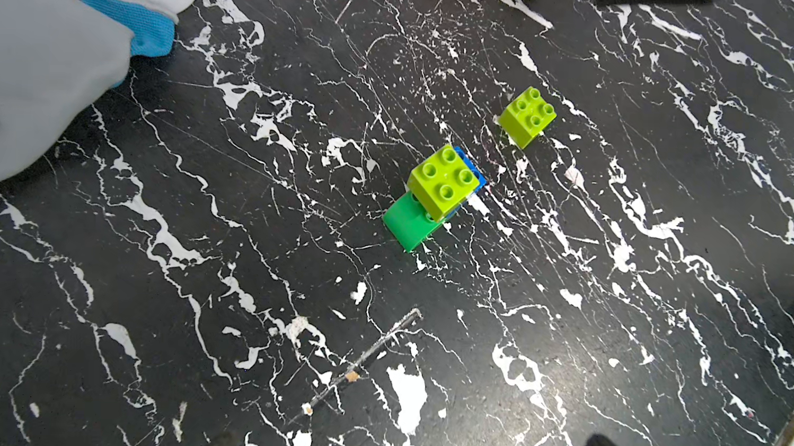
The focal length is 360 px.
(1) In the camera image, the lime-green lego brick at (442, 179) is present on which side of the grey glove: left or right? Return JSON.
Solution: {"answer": "right"}
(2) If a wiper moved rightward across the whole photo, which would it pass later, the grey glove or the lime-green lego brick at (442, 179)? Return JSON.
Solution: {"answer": "the lime-green lego brick"}
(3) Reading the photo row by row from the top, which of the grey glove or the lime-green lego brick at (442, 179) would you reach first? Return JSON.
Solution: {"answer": "the grey glove"}
